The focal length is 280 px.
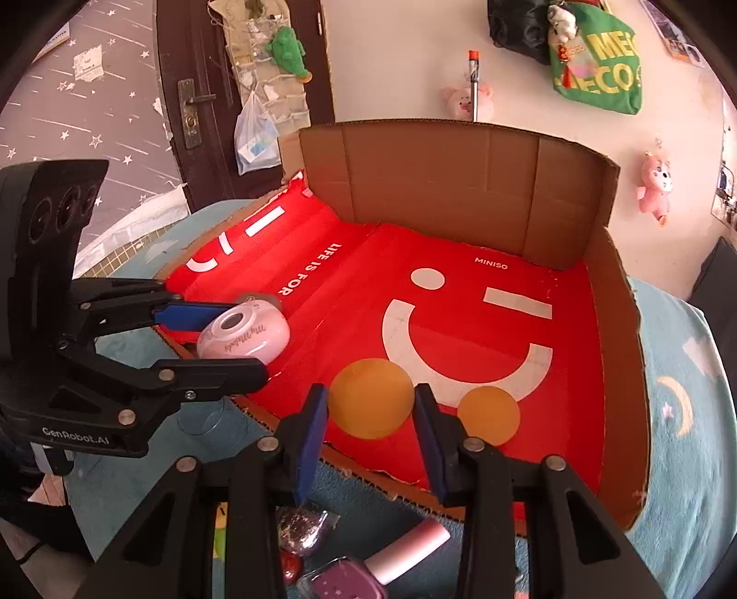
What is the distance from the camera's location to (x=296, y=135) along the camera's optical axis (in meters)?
0.30

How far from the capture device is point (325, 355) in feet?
0.66

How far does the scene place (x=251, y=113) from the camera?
729 mm

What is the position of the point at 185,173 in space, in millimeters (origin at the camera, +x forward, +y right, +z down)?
(689, -603, -480)

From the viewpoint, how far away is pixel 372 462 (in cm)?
14.1

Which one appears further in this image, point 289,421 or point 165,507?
point 289,421

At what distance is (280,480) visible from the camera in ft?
0.22

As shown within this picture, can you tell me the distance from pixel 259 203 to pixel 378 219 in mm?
146

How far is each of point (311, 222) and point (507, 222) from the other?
22.9 centimetres

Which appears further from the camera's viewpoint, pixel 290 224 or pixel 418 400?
pixel 290 224

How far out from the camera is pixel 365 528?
11.9cm

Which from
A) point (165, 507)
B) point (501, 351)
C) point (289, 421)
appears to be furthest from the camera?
point (501, 351)

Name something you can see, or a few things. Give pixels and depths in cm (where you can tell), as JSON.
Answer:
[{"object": "teal cloth", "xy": [681, 368]}, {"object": "purple nail polish bottle", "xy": [340, 579]}, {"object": "orange disc", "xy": [370, 398], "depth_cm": 11.3}, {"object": "glittery packet", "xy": [302, 530], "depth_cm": 10.3}, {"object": "pink tube", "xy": [410, 548], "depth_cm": 9.9}]

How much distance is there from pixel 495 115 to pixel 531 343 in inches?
39.88

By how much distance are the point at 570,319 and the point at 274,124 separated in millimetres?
1019

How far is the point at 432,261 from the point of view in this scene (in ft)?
0.91

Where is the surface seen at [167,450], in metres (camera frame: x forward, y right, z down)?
(0.152, -0.148, 0.096)

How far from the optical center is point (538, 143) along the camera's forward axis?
182 millimetres
